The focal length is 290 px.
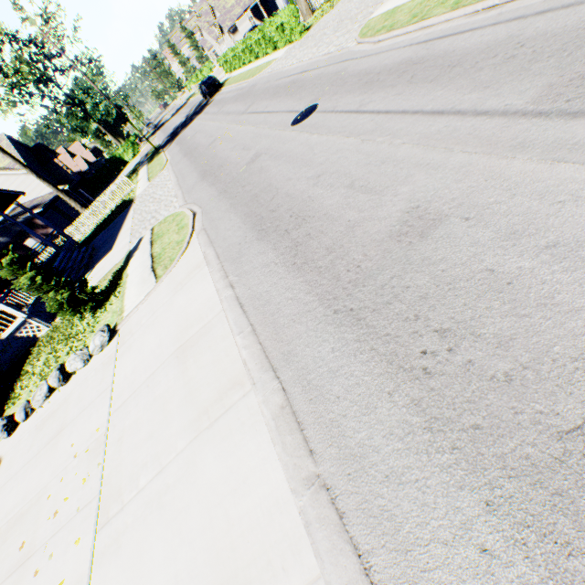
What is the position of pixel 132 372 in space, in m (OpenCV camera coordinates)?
(-3.54, 1.77, 6.46)

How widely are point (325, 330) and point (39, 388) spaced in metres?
9.06

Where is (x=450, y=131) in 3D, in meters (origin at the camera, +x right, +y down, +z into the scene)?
(2.71, -2.77, 5.02)

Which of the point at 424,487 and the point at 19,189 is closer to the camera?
the point at 424,487

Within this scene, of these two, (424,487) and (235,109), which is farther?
(235,109)

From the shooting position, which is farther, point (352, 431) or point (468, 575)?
point (352, 431)

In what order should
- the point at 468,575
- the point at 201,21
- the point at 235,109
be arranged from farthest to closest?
1. the point at 201,21
2. the point at 235,109
3. the point at 468,575

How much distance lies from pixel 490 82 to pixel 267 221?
4905mm

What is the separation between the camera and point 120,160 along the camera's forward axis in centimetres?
4753

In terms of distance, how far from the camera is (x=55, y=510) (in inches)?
205

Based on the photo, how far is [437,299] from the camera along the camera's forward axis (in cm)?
336

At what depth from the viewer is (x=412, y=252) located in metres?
3.96

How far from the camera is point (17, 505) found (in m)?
6.03

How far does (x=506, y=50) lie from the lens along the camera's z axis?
5457 mm

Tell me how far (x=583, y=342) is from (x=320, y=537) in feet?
9.24

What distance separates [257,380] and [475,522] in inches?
110

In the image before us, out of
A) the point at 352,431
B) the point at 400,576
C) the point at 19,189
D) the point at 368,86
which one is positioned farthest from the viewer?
the point at 19,189

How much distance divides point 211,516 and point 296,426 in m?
1.39

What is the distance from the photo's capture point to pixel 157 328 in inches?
272

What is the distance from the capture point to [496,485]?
2211 mm

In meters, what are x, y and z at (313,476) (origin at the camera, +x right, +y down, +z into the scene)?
(0.22, 1.89, 2.99)

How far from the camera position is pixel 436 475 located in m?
2.45

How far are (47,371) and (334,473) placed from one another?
11315 mm
